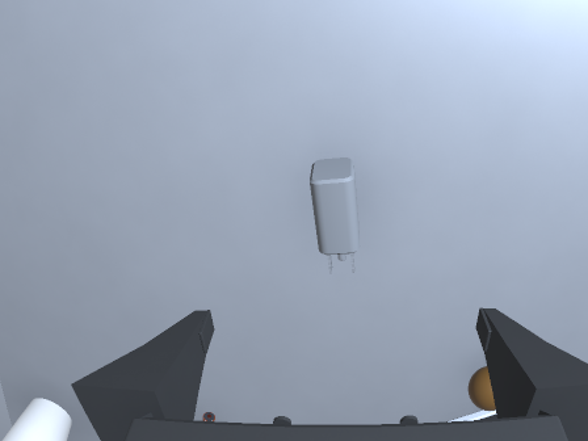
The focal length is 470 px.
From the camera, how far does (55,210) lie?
0.286m

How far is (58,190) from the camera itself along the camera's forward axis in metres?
0.279

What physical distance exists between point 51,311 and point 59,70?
0.619 feet

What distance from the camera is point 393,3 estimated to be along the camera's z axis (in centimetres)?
21.0

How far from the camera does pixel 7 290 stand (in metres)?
0.327

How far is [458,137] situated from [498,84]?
36 millimetres

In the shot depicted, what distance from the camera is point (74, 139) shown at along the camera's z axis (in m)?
0.261

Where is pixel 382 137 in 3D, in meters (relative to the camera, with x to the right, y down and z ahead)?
(0.046, -0.045, 0.244)

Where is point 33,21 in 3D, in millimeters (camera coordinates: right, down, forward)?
(-149, -116, 226)

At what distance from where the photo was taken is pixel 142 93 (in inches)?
9.62

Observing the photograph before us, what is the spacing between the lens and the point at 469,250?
27.2 cm

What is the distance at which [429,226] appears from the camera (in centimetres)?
26.7

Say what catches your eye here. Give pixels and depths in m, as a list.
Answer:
- ball (482, 390): 0.294 m
- charger (335, 208): 0.233 m
